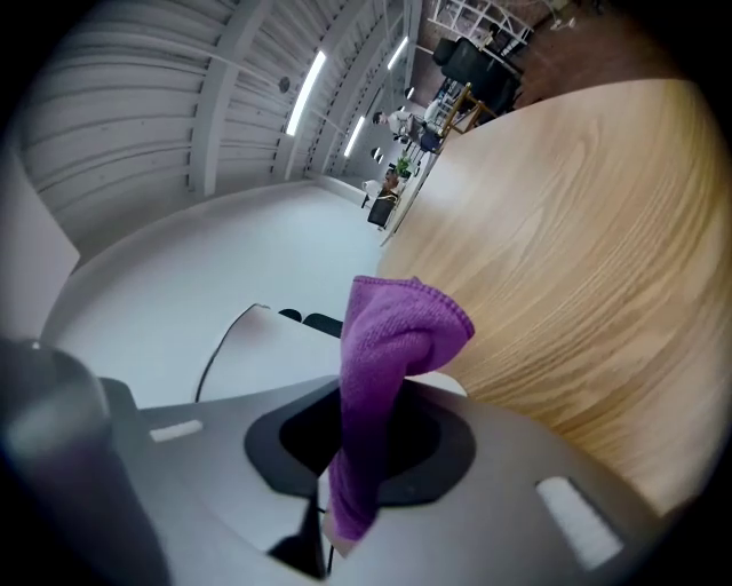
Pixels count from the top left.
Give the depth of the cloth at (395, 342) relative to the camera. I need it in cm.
7.3cm
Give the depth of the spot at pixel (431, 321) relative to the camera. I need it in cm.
7.2cm
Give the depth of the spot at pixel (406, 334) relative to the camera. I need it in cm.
7.3cm
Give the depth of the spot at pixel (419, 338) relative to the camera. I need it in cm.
7.3cm
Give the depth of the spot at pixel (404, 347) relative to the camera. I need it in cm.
7.2cm
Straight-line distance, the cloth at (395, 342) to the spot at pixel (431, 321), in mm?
19mm
